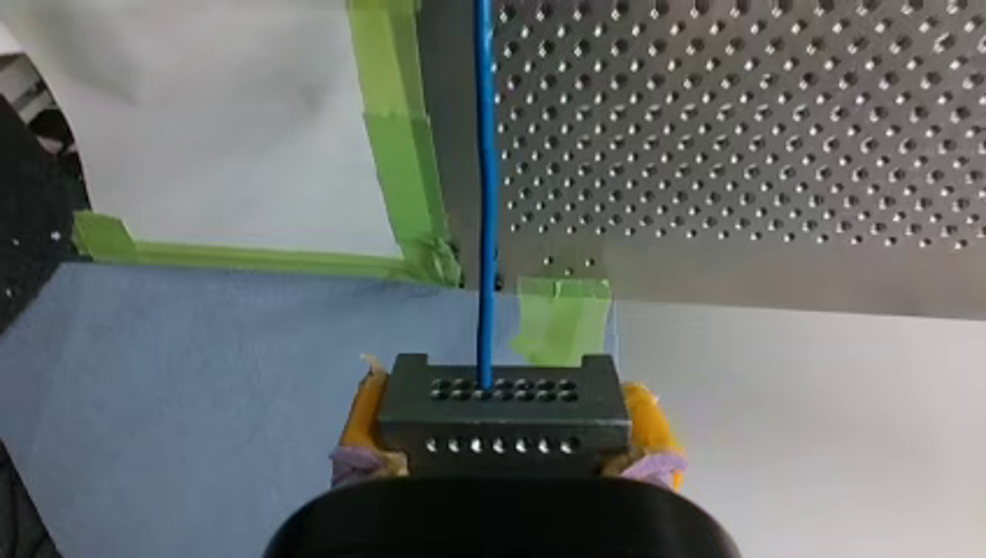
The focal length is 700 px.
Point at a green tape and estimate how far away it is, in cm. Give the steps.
Position in the image: (563, 303)
Edge pixels: (521, 319), (605, 324)
Span in pixels = √((605 − 521)² + (324 − 319)²) = 84 px
Real span ≈ 6.7 cm
Depth = focal length × real span ÷ span in pixels = 700 × 6.7 ÷ 84 = 55.8 cm
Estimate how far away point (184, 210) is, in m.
0.554
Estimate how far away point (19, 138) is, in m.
0.514
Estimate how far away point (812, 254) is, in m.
0.463
